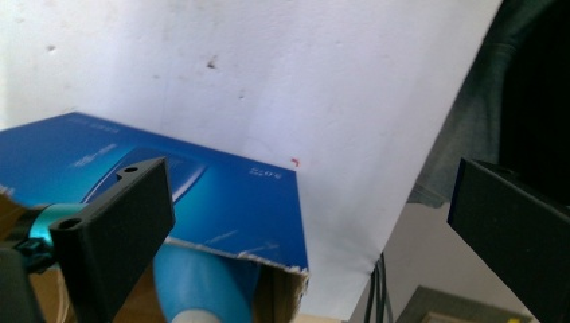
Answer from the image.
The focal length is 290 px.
What's the camera's distance to pixel (27,19)? Tell me briefly.
Answer: Roughly 273 mm.
whats closer to the camera pixel (422,283) or pixel (326,53)
Tell me briefly.
Answer: Pretty sure it's pixel (326,53).
Find which of pixel (278,164) and pixel (171,50) lies farther from the camera. Tell me briefly.
Answer: Pixel (278,164) is farther.
I want to know how far pixel (171,50) is from pixel (422,283). Tell me briefly.
Answer: The distance is about 1303 mm.
Estimate the distance from the camera to pixel (307,66). Tell me briefly.
Answer: 297 mm.
Could you estimate how far pixel (133,90) is from the camera? Tell me briefly.
Answer: I'd estimate 298 mm.
